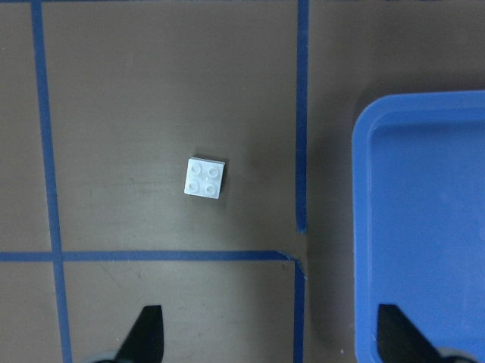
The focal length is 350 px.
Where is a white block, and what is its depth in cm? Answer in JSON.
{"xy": [204, 173], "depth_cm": 32.2}
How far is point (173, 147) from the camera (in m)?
0.333
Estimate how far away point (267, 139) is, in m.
0.330
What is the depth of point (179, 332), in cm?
36.2
